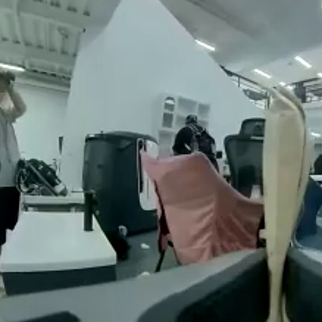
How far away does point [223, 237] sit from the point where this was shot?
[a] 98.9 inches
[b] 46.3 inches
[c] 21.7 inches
[b] 46.3 inches
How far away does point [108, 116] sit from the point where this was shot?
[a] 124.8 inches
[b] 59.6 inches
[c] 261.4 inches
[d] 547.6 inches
[a] 124.8 inches
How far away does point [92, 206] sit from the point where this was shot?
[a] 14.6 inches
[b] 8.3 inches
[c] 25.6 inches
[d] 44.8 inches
[d] 44.8 inches
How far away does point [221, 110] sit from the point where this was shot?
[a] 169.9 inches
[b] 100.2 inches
[a] 169.9 inches
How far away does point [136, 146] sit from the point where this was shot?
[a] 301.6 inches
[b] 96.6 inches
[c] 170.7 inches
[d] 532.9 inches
[b] 96.6 inches
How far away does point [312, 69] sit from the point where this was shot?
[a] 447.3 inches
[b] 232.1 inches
[b] 232.1 inches
